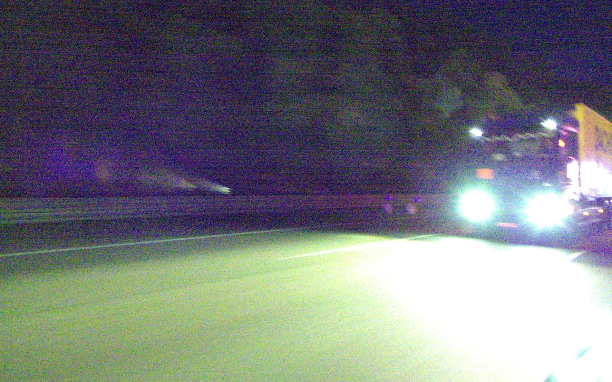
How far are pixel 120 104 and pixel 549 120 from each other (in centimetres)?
1631

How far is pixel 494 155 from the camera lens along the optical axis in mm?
11827

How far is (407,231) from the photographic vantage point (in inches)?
443

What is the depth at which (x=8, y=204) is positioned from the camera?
10043 millimetres

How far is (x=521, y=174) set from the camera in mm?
9937

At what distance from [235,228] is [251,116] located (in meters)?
10.4

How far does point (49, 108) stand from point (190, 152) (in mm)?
6025

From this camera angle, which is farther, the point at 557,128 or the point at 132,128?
the point at 132,128

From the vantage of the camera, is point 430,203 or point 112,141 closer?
point 112,141

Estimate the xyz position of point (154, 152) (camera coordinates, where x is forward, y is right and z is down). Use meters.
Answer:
(16.50, -7.39, -1.79)

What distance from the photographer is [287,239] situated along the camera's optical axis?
31.2 feet

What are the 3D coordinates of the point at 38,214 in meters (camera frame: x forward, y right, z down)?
(10.55, -8.35, 0.72)

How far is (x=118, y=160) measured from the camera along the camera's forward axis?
588 inches

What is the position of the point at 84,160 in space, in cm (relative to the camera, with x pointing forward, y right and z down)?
(1402, -919, -120)

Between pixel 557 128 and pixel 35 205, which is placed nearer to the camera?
pixel 557 128

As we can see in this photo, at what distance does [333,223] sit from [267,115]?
31.8ft

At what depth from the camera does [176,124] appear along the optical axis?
54.0 ft

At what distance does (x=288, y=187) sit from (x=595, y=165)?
47.2 feet

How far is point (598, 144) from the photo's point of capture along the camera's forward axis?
1160 cm

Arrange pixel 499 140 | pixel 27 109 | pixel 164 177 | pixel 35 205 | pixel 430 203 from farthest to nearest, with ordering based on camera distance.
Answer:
1. pixel 430 203
2. pixel 164 177
3. pixel 27 109
4. pixel 499 140
5. pixel 35 205

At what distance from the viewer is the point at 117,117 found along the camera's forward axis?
15756 mm

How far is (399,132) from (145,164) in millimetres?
19488

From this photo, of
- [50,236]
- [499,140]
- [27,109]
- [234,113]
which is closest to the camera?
[50,236]
